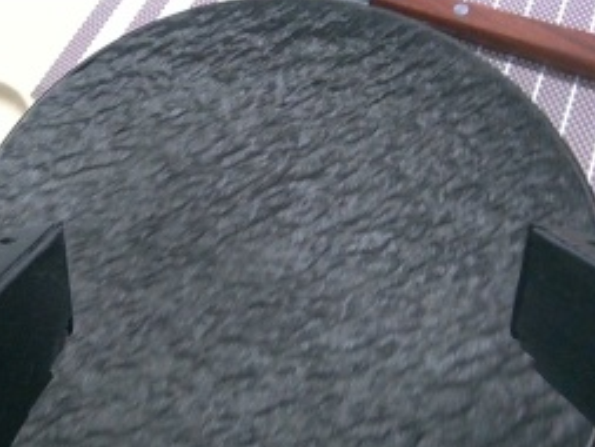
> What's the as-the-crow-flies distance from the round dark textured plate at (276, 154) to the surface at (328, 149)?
1.9 cm
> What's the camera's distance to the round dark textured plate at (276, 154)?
18.6 cm
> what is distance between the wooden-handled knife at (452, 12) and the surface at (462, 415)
15.1 cm
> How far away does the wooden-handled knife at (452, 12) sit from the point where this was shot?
20.9 cm
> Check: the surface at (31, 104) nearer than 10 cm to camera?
no
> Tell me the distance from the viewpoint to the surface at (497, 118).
17.8 cm
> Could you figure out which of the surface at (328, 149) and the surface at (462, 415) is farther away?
the surface at (328, 149)
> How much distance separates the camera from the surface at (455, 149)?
17.9 cm
